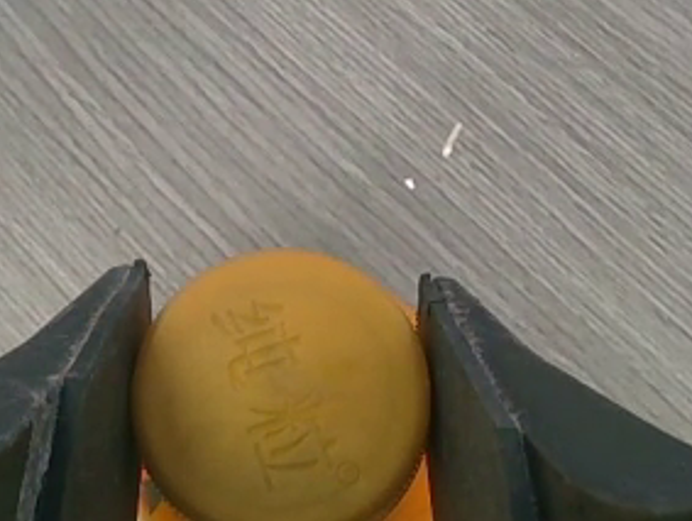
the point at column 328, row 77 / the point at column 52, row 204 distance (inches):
3.3
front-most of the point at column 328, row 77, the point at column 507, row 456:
point at column 507, row 456
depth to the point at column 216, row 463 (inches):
4.9
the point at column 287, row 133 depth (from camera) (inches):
10.2
